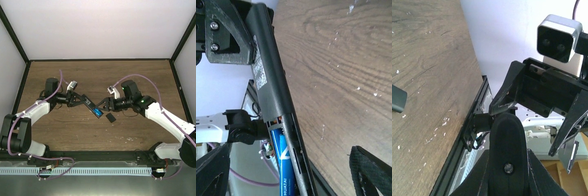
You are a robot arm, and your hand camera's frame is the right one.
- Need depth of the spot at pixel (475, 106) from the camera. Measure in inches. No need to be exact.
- Measured from the camera, the spot at pixel (475, 106) is 24 in away.
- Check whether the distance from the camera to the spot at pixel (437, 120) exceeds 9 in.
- Yes.
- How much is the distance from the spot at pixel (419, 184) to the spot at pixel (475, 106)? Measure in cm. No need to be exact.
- The segment joining the spot at pixel (419, 184) and the spot at pixel (475, 106) has a length of 34 cm.
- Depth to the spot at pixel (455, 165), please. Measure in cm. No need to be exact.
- The z-distance from the camera to the spot at pixel (455, 165) is 44 cm.
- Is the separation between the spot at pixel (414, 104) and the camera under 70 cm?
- Yes.
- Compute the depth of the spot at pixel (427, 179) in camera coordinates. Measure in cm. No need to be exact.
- From where the picture was taken, the spot at pixel (427, 179) is about 33 cm away.
